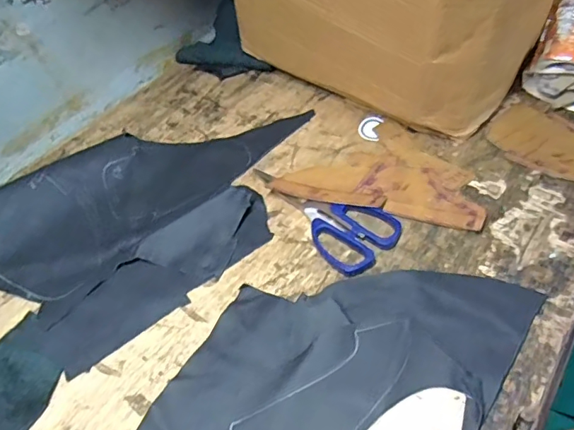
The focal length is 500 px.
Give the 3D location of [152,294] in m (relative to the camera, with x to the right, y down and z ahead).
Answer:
(-0.124, 0.074, 0.488)

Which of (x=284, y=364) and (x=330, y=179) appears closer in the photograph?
(x=284, y=364)

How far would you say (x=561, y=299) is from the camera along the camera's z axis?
0.43 meters

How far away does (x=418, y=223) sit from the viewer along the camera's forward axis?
1.654 ft

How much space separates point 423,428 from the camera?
14.41 inches

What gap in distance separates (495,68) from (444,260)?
22.7cm

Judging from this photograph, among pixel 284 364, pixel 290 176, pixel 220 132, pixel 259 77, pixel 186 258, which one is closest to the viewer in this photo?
pixel 284 364

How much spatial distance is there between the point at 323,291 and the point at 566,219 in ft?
0.86

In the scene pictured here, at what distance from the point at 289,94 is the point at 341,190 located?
19.7 cm

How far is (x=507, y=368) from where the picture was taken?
390mm

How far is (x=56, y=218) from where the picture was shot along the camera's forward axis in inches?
22.22

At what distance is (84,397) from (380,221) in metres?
0.31

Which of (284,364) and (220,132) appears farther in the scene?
(220,132)

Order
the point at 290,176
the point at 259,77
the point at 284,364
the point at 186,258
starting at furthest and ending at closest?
the point at 259,77, the point at 290,176, the point at 186,258, the point at 284,364

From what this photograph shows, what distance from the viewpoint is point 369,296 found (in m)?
0.45

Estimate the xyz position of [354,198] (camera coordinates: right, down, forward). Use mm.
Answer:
(74, -18, 531)

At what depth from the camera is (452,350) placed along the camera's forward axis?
40.5 cm

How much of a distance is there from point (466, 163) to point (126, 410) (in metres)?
0.42

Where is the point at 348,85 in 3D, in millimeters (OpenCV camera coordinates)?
(76, -159, 602)

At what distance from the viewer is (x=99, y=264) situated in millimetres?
520

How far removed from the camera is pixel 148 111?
69.0 cm

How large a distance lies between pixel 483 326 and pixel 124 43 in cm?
58.0
